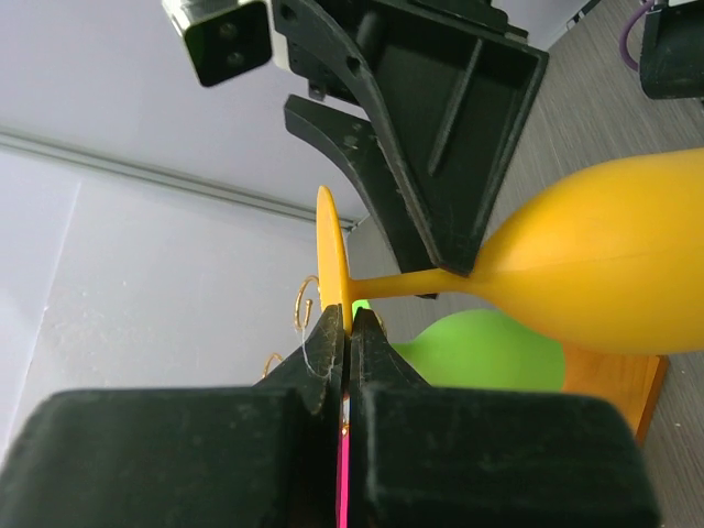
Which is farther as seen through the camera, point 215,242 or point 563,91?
point 215,242

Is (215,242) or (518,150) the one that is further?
(215,242)

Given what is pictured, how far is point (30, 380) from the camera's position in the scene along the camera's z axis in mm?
654

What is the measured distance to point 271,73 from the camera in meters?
0.694

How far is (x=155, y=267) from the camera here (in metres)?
0.821

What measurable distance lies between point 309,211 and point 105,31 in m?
0.536

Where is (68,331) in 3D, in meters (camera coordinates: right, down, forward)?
(-0.469, 0.109, 0.705)

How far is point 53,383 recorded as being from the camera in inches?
26.28

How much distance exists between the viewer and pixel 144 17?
0.600 m

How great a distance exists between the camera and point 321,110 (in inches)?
8.24

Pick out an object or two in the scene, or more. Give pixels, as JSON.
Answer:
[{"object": "glass", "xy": [616, 265]}]

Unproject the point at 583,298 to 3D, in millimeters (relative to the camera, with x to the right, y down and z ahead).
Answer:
(78, 11, 144)

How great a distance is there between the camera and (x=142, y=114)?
75.2 centimetres

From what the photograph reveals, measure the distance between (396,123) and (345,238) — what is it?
91.4cm

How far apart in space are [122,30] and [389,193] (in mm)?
624

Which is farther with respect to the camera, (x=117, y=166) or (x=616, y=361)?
(x=117, y=166)

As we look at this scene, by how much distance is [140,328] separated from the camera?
764 mm

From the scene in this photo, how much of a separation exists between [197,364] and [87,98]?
49.4cm
